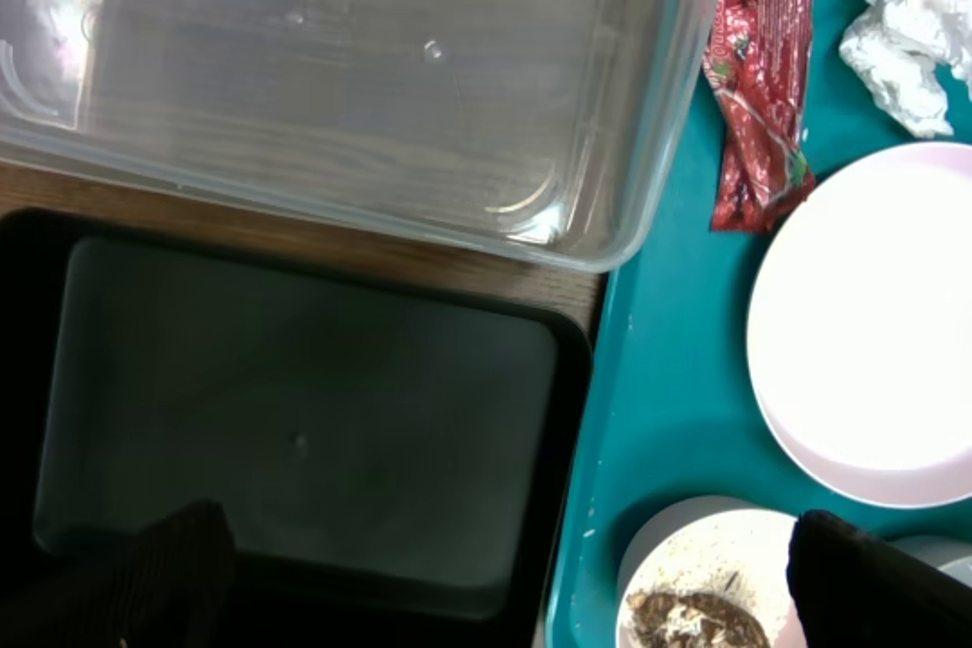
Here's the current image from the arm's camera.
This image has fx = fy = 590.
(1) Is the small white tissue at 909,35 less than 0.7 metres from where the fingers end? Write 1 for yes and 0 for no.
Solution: 1
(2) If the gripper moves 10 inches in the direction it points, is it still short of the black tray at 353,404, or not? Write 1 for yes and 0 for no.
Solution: 0
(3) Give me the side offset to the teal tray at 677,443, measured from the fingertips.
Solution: 0.089 metres to the right, roughly.
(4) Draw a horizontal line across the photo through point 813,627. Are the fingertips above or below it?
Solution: In the photo, the fingertips are above point 813,627.
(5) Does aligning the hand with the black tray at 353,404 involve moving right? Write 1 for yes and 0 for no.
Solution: 0
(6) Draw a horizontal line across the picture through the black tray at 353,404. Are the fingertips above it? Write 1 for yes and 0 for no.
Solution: 0.
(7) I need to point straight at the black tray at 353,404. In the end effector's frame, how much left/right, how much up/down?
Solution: Go 0.082 metres to the left and 0.099 metres down.
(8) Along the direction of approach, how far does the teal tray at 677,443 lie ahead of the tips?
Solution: Something like 0.184 metres.
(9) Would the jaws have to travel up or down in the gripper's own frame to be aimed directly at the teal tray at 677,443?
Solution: To aim directly at the teal tray at 677,443, the end effector must shift, in its own frame, down.
